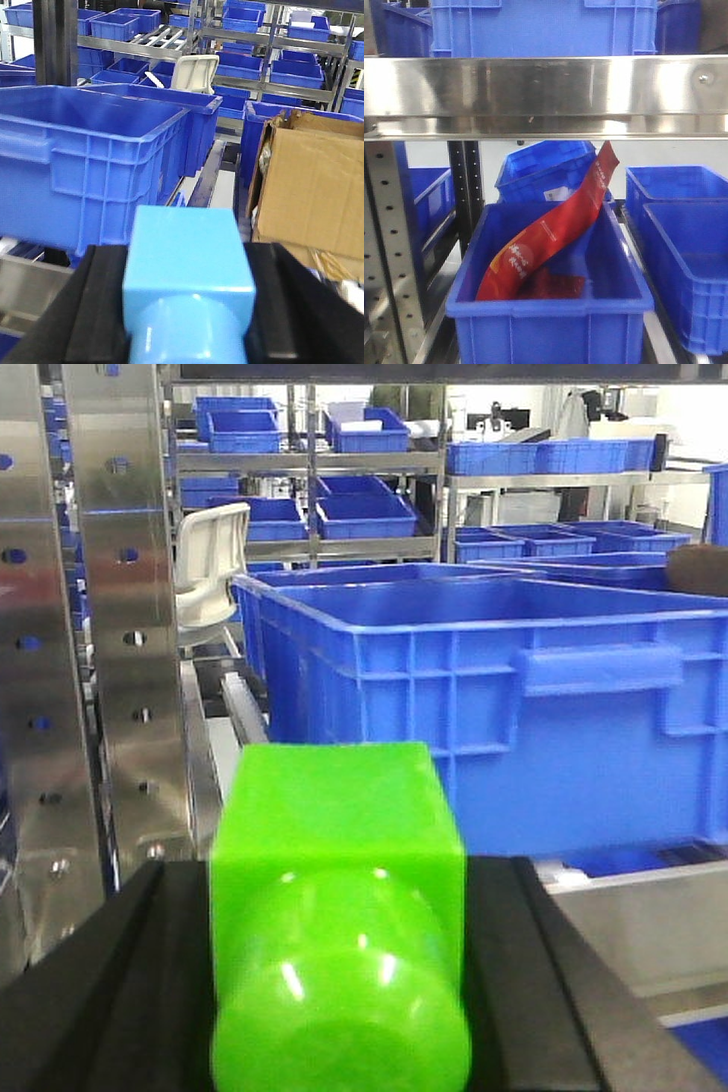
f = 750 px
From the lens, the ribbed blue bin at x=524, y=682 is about 441 mm away.
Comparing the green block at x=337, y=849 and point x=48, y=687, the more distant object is point x=48, y=687.
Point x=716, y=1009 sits 502 mm from the camera.
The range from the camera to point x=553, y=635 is 447 mm.
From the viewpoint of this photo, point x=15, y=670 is 398 mm away.
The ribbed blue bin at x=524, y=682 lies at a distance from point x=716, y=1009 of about 251 mm.
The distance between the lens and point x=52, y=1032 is 72 mm.
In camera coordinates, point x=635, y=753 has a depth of 504 mm.
